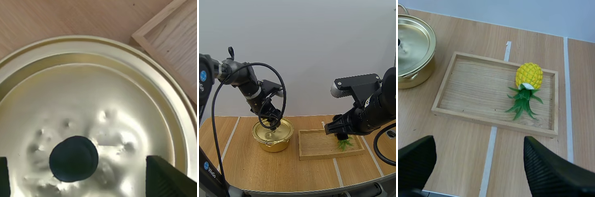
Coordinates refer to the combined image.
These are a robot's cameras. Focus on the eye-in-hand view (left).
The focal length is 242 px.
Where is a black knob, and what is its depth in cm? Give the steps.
Pixel: (73, 158)
Endpoints: (68, 138), (79, 180)
Span in pixels = √((79 − 68)² + (180 − 138)²) = 43 px
True span ≈ 2.4 cm
Distance = focal length × true span ÷ span in pixels = 242 × 2.4 ÷ 43 = 13.5 cm
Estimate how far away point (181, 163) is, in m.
0.16
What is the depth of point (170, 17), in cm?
23.4
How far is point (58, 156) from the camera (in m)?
0.13
